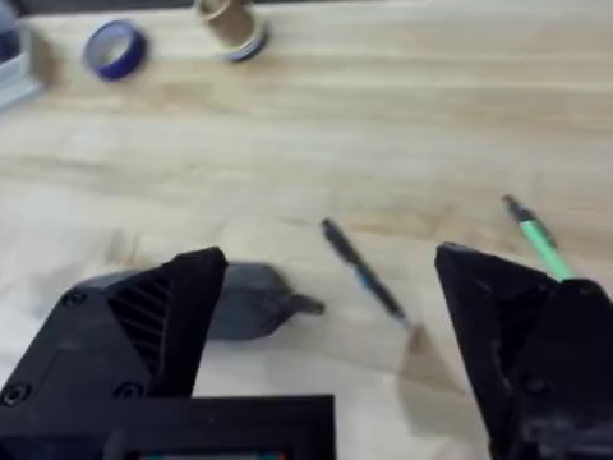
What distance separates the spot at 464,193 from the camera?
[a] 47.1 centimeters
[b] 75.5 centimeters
[a]

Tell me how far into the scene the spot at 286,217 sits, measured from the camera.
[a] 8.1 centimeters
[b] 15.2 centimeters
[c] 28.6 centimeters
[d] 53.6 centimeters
[d]

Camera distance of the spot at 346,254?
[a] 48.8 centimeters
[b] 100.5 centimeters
[a]

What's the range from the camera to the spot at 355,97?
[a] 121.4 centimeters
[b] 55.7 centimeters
[b]

